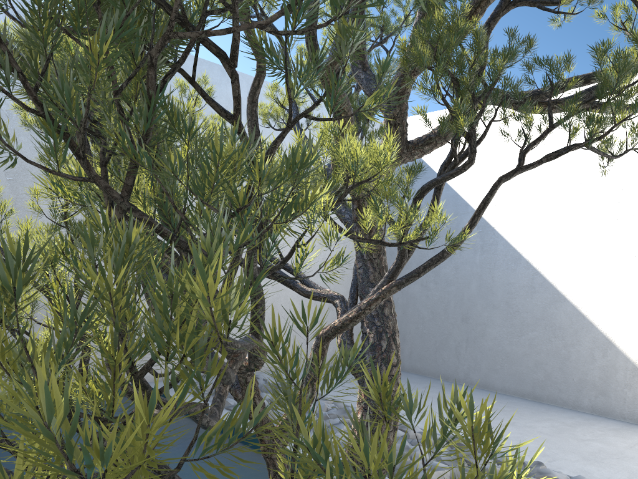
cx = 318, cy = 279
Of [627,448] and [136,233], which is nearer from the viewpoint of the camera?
[136,233]

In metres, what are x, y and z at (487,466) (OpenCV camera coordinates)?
(0.92, 1.02, 3.01)

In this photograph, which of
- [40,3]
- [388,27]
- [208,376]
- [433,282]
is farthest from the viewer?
[433,282]

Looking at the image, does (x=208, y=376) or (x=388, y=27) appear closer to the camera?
(x=208, y=376)

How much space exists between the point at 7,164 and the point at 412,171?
338cm

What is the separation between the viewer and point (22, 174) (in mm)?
3838

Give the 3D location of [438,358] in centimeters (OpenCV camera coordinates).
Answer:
(122, 80, 560)

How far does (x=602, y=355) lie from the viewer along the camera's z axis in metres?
4.44

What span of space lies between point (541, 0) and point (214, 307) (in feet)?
5.74

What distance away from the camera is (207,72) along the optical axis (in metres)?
4.75

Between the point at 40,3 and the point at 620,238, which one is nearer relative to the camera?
the point at 40,3

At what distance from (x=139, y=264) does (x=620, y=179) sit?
15.9ft

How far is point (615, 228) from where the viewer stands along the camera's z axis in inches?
173

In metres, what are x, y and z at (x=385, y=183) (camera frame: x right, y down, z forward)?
(0.11, -0.16, 0.92)

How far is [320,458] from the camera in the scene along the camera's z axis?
0.78 feet

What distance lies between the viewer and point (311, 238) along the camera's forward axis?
1.96 ft

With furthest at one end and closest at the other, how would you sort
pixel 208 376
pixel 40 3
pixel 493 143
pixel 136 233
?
pixel 493 143 > pixel 40 3 > pixel 136 233 > pixel 208 376

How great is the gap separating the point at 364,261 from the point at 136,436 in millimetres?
1891

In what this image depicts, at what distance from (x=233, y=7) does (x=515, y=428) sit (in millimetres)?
3932

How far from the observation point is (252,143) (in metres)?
0.50

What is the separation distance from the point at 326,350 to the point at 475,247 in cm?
397

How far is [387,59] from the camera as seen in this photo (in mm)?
571

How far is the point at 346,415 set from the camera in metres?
3.79
